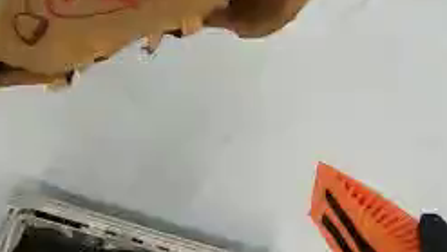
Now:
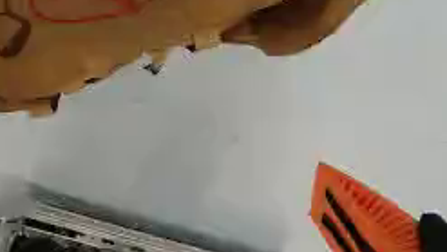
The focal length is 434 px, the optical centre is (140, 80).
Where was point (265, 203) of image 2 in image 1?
[254, 200]
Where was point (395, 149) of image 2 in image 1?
[370, 147]
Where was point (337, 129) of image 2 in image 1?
[317, 128]
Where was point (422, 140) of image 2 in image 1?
[394, 138]
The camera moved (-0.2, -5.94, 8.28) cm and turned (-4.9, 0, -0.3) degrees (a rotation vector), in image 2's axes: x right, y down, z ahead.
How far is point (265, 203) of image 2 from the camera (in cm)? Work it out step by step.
Match in image 1: (254, 200)
Lens distortion: small
With the camera's turn undone = (254, 200) rotated by (4.9, 0, 0.3) degrees = (251, 161)
Shift in y = 161 − 203 = -42 px
Pixels from centre = 161 − 80 = 81 px
Depth = (focal length × move down − pixels from centre × move ahead) ÷ shift = (434 × (-5.94) − 81 × 8.28) ÷ (-42) = (-2577.96 − 670.68) ÷ (-42) = -3248.64 ÷ (-42) = 77.3 cm
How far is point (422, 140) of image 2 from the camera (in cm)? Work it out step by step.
Match in image 1: (394, 138)
Lens distortion: small
With the camera's turn undone = (394, 138) rotated by (4.9, 0, 0.3) degrees = (392, 102)
Shift in y = 102 − 140 = -38 px
Pixels from centre = 102 − 80 = 22 px
Depth = (focal length × move down − pixels from centre × move ahead) ÷ shift = (434 × (-5.94) − 22 × 8.28) ÷ (-38) = (-2577.96 − 182.16) ÷ (-38) = -2760.12 ÷ (-38) = 72.6 cm
